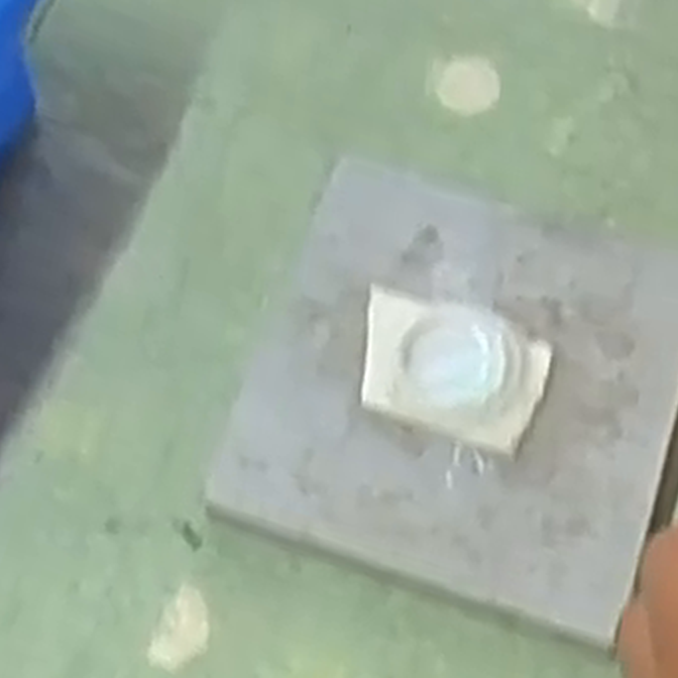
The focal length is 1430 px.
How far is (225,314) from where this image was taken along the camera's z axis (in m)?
0.353

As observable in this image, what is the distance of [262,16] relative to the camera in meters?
0.394

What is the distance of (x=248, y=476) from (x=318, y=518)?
0.71 inches

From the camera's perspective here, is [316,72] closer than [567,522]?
No

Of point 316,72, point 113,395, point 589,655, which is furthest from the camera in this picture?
point 316,72

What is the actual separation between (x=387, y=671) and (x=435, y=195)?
0.119 metres

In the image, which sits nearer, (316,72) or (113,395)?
(113,395)

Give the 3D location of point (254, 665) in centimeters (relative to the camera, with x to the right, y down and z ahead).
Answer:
(-1.8, 7.0, 31.4)

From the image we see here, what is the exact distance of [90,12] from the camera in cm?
40.0

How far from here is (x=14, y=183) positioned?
0.378 meters

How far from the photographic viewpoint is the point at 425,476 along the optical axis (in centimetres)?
32.2

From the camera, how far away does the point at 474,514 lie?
318 mm

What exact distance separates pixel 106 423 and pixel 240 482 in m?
0.041

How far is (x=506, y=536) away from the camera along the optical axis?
0.315 meters

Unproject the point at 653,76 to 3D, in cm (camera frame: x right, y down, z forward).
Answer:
(8.5, -7.1, 38.0)

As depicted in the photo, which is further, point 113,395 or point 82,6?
point 82,6

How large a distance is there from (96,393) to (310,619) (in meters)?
0.076

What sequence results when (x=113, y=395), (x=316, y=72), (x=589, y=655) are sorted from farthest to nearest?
1. (x=316, y=72)
2. (x=113, y=395)
3. (x=589, y=655)

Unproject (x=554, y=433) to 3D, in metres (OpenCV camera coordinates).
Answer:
(0.049, 0.021, 0.326)

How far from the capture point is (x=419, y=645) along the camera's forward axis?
31.3cm

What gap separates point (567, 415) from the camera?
32.8 centimetres

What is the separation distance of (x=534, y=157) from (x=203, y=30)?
98 mm
